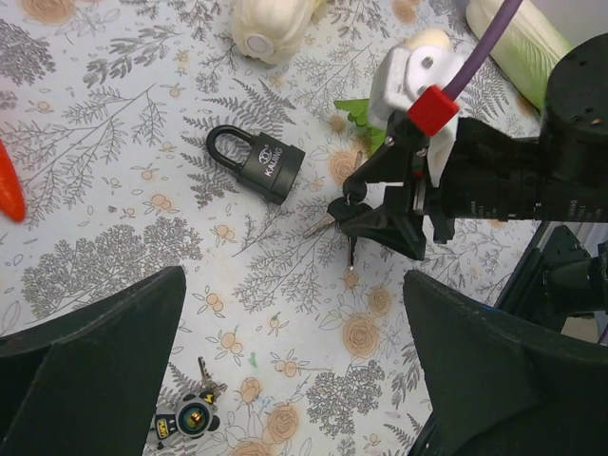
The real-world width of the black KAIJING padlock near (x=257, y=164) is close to 0.052 m.
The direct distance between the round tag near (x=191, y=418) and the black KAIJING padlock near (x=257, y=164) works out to 0.210 m.
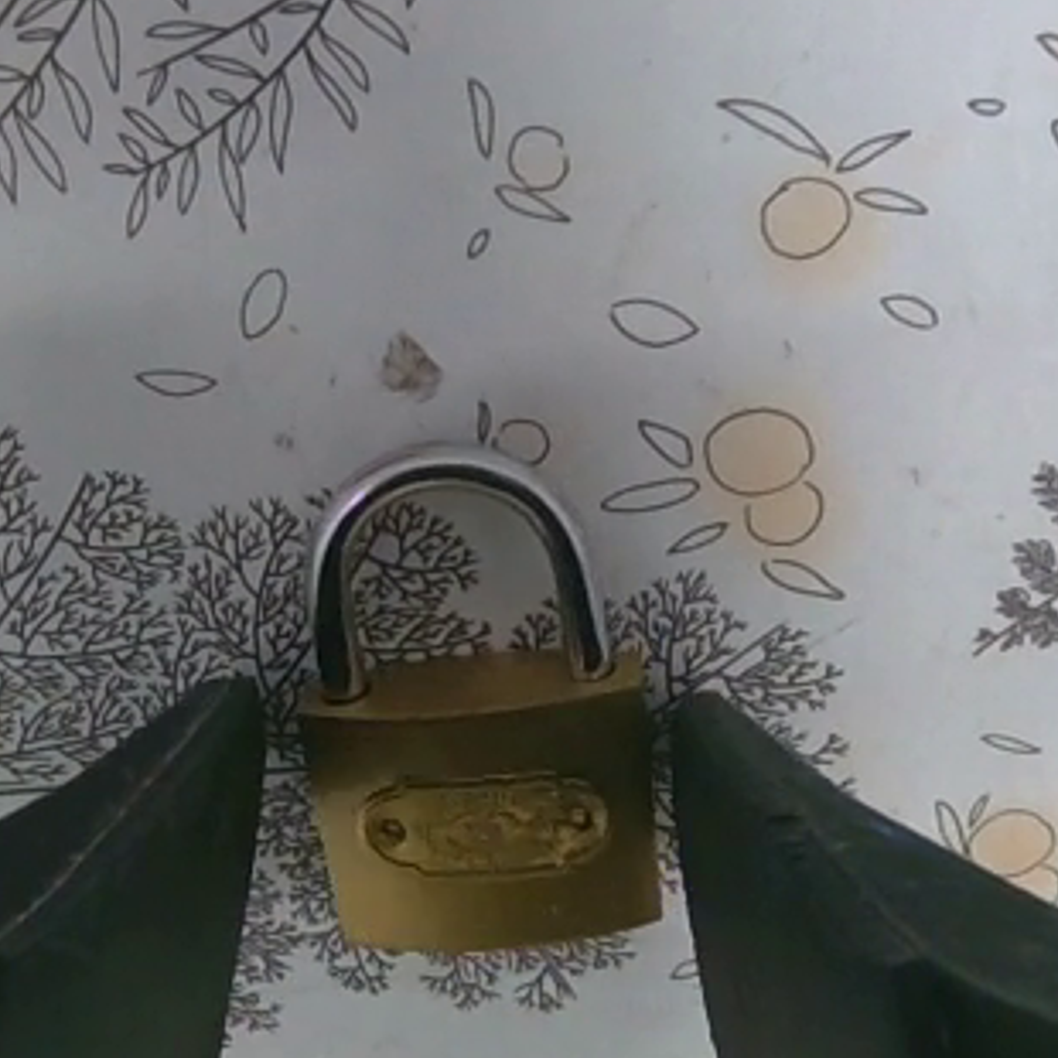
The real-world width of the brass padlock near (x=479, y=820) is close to 0.036 m.
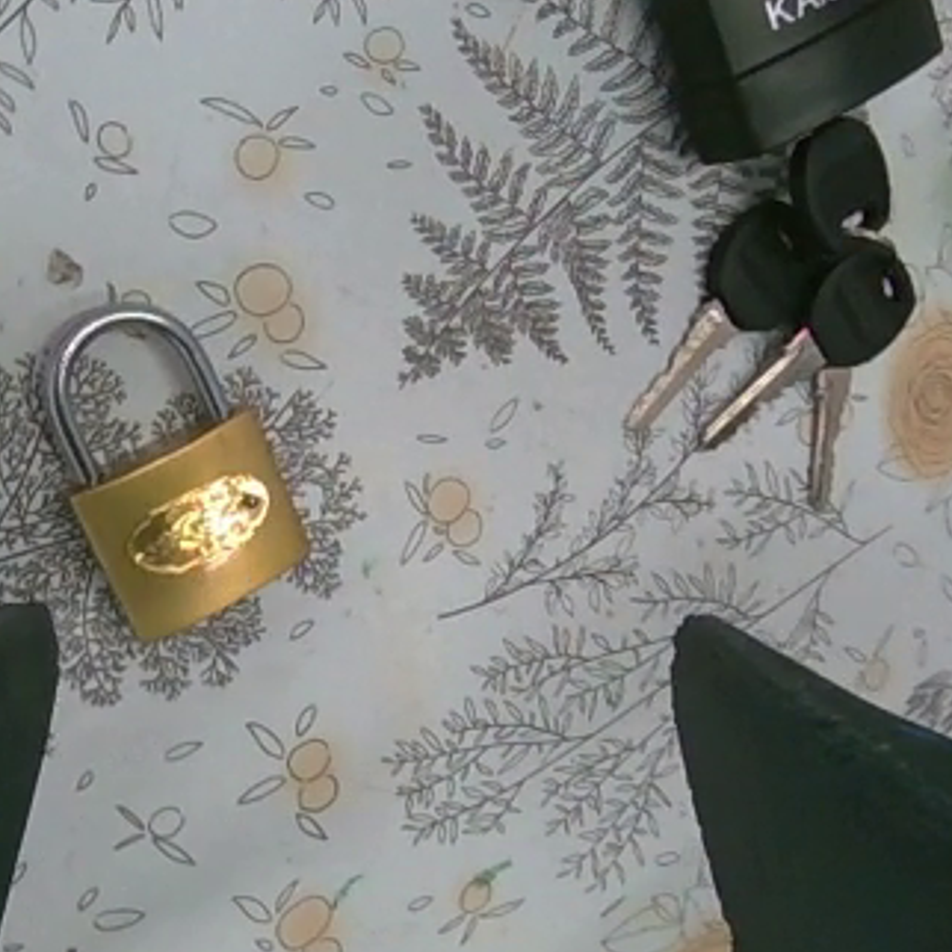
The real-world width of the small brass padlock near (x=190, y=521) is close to 0.035 m.
